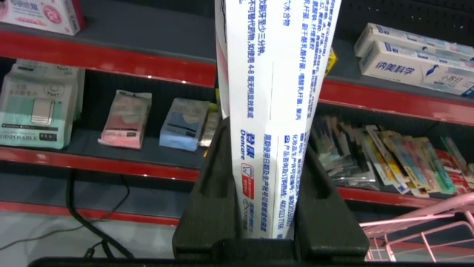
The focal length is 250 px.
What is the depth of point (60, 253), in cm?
100.6
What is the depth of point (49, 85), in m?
0.732
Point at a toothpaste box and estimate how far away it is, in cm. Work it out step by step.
Position in the image: (390, 62)
Opposite edges: (415, 85), (422, 52)
Size in pixels = √((422 - 415)² + (85 - 52)²) = 34 px
Real size ≈ 6.2 cm
Distance from the camera = focal length · real size / size in pixels = 250 · 6.2 / 34 = 45.6 cm
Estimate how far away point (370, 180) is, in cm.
78.6
